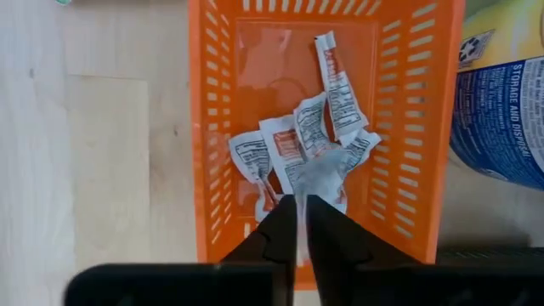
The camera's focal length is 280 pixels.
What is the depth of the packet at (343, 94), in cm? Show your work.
True size ≈ 6.3 cm
Edges: (329, 32), (353, 139)
Size in the image = √((353 − 329)² + (139 − 32)²) = 110 px
Distance from the camera = focal length × true size / size in the image = 280 × 6.3 / 110 = 16.0 cm
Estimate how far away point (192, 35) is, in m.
0.108
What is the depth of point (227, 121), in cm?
15.2
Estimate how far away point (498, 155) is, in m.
0.129
